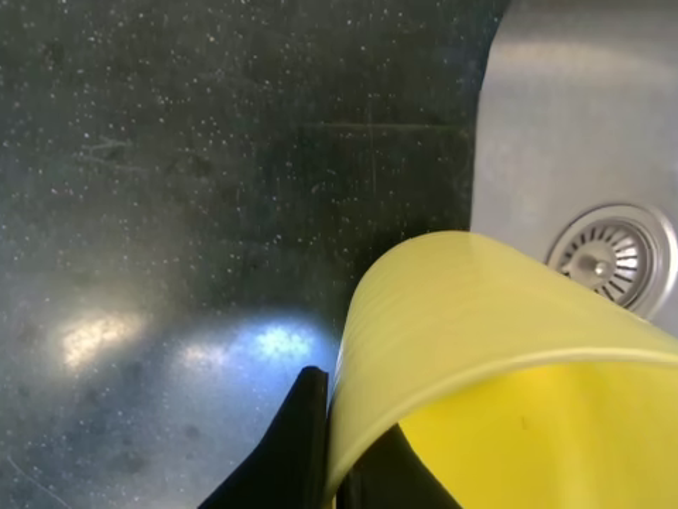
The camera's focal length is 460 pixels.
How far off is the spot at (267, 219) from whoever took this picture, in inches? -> It's roughly 5.4 inches from the lens.
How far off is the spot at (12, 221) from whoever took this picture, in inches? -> It's roughly 4.8 inches from the lens.
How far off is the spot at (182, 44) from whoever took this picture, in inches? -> It's roughly 4.9 inches from the lens.
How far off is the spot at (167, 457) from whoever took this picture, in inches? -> It's roughly 5.7 inches from the lens.
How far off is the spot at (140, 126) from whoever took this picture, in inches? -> It's roughly 4.9 inches from the lens.
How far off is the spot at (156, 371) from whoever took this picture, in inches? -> It's roughly 5.4 inches from the lens.
